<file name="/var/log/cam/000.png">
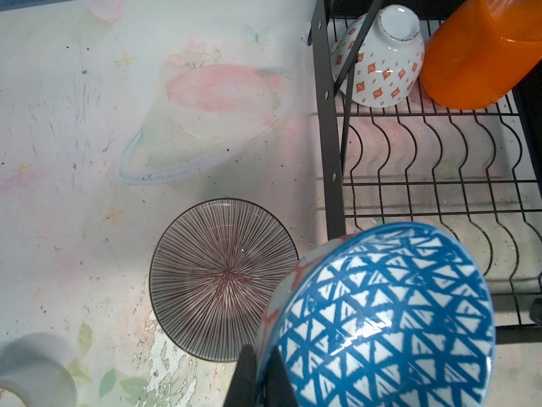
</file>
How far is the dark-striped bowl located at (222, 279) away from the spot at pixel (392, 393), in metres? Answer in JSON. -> {"estimate_m": 0.146}
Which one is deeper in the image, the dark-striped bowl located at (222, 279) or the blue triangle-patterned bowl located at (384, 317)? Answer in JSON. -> {"estimate": "dark-striped bowl"}
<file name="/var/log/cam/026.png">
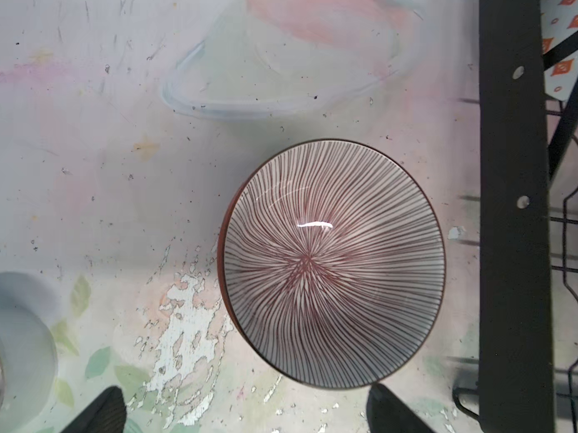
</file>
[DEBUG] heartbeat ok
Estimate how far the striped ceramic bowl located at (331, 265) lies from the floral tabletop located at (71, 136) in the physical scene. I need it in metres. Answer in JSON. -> {"estimate_m": 0.254}
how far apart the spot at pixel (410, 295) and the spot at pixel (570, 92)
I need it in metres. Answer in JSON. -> {"estimate_m": 0.246}
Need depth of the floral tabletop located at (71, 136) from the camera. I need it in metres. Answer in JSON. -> {"estimate_m": 0.235}
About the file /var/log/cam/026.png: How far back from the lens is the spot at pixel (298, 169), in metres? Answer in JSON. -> {"estimate_m": 0.158}
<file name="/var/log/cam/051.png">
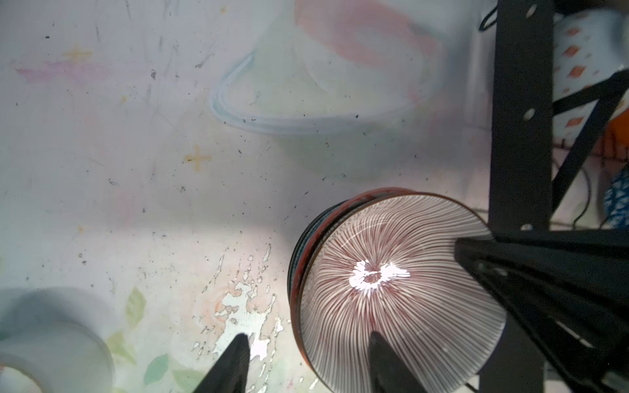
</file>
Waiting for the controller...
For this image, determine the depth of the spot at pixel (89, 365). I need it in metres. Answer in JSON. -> {"estimate_m": 0.172}
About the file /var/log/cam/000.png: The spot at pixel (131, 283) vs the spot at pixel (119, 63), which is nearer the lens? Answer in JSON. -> {"estimate": "spot at pixel (131, 283)"}
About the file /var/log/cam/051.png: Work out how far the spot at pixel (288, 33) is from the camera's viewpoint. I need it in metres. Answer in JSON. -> {"estimate_m": 0.233}
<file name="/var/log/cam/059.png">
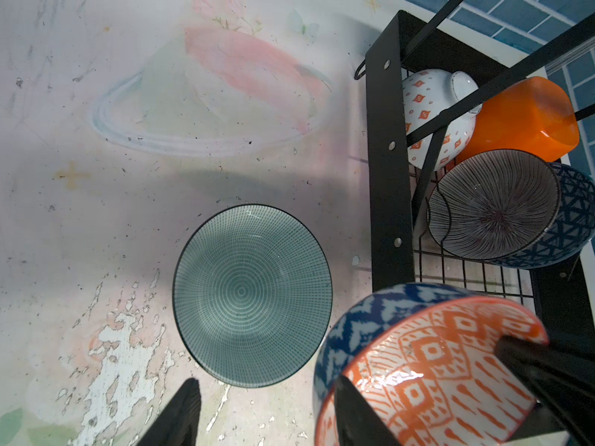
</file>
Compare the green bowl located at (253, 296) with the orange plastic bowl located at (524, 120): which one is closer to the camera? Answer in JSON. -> {"estimate": "green bowl"}
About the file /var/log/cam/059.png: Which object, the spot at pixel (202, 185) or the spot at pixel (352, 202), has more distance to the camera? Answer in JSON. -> {"estimate": "spot at pixel (352, 202)"}
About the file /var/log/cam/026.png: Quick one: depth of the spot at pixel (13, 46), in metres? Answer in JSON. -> {"estimate_m": 0.244}
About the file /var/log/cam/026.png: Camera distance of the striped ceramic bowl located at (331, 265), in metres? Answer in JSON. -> {"estimate_m": 0.188}
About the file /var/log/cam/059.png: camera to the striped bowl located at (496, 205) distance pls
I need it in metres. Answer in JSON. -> {"estimate_m": 0.336}
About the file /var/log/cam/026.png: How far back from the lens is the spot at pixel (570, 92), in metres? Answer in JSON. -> {"estimate_m": 0.286}
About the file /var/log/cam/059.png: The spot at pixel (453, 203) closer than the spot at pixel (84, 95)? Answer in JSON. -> {"estimate": false}
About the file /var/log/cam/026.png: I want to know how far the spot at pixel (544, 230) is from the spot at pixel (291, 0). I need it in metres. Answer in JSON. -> {"estimate_m": 0.285}
